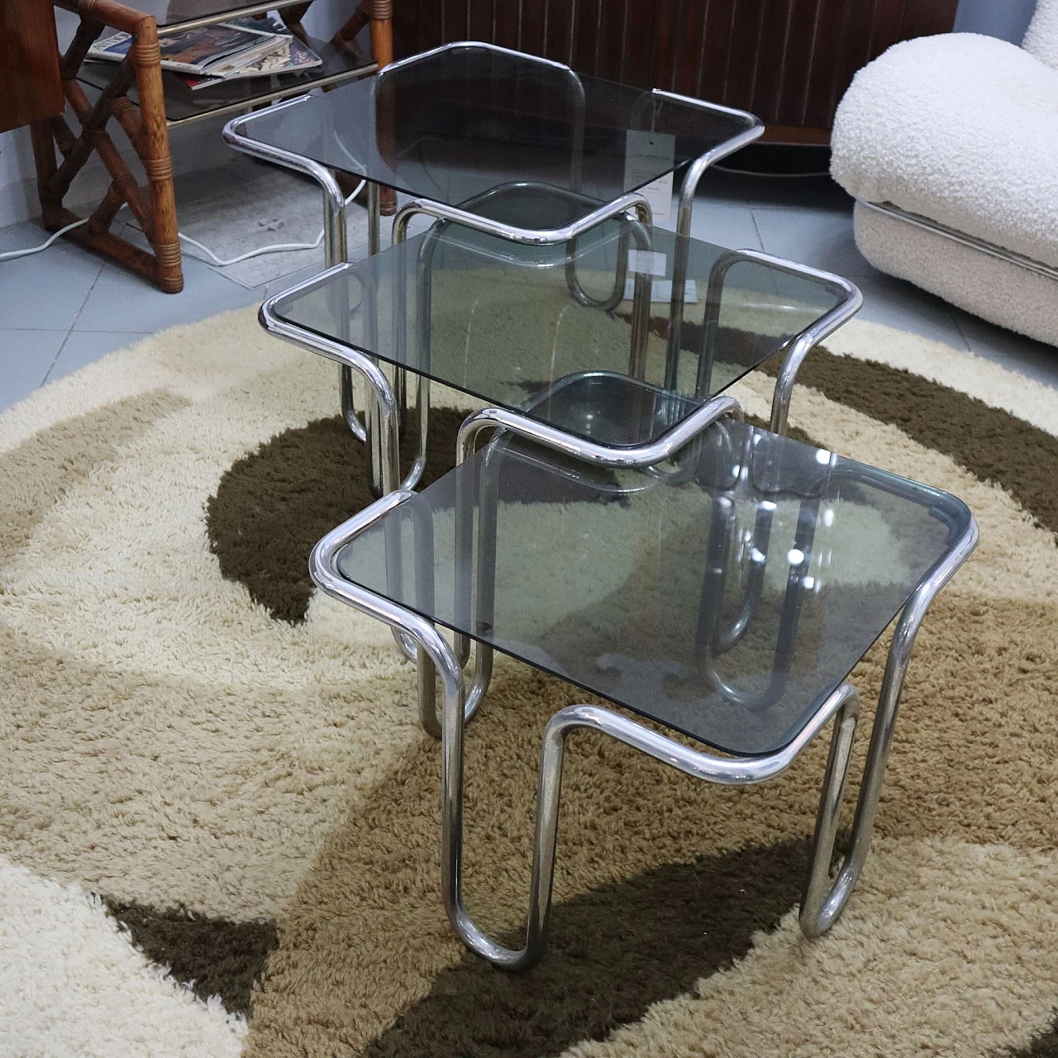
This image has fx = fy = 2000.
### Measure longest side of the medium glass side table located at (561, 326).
About 2.0 feet, I think.

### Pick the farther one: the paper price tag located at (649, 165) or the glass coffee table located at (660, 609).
The paper price tag is deeper.

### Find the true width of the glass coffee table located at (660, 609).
1.7 feet or so.

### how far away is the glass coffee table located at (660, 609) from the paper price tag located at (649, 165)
2.6 feet or so.

